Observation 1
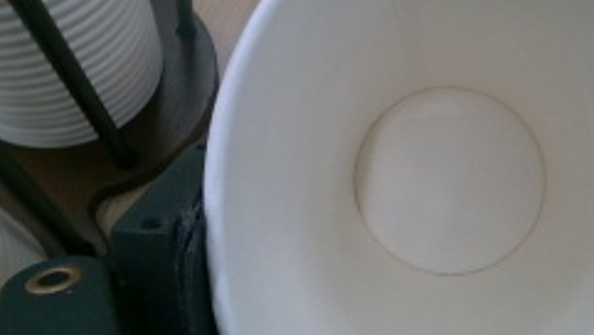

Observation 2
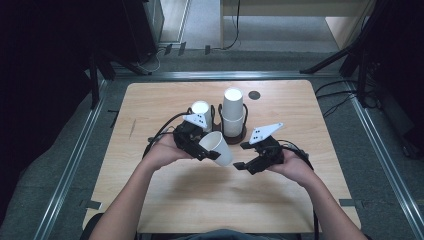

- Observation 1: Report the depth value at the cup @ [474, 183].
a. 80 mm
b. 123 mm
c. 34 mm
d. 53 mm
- b
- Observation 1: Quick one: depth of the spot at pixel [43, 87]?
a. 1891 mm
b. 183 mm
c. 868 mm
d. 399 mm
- b
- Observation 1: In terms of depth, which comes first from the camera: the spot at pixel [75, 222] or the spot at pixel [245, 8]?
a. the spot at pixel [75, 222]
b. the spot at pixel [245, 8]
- a
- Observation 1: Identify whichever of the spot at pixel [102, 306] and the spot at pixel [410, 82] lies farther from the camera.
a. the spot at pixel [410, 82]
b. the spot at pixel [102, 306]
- a
